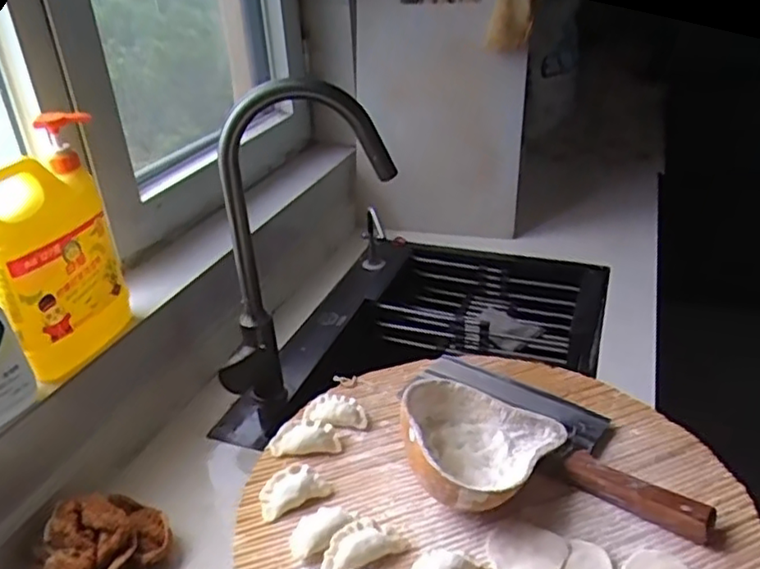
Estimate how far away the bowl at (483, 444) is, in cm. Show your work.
Endpoints: (404, 389), (556, 449)
Actual span ≈ 13.8 cm
Apparent span = √((556 − 404)² + (449 − 389)²) = 163 px
Focal length ≈ 640 px
Depth = focal length × actual span ÷ apparent span = 640 × 13.8 ÷ 163 = 54.2 cm
